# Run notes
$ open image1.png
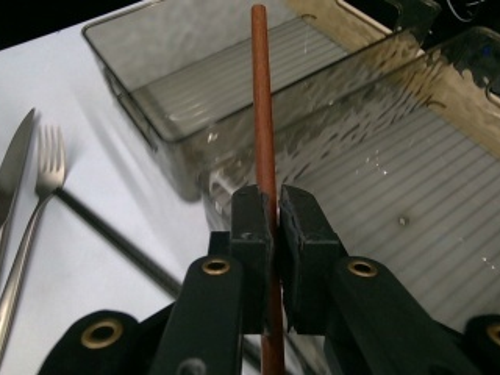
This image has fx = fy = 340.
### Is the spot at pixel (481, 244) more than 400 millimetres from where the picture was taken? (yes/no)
No

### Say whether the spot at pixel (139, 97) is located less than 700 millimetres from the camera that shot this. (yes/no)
Yes

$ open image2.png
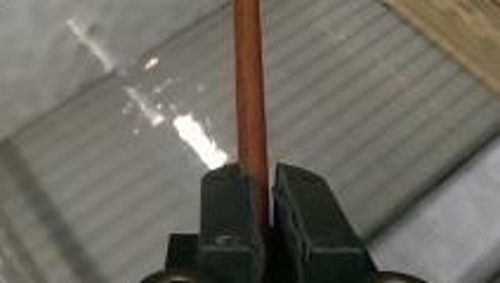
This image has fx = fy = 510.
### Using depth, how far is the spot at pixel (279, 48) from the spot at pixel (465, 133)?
100 millimetres

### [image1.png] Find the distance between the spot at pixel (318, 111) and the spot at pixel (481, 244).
156 millimetres

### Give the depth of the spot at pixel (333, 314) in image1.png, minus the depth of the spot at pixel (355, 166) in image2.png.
-169 millimetres

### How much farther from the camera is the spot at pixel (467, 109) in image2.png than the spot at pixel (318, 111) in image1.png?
36 millimetres

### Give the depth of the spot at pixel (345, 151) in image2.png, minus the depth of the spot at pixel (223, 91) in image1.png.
-92 millimetres

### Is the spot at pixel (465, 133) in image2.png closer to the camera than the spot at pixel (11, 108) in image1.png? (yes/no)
Yes

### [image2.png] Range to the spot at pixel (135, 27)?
252 millimetres

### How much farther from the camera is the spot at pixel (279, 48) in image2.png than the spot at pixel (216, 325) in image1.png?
221 millimetres

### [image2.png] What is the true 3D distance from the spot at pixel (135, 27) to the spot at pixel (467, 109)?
168 millimetres

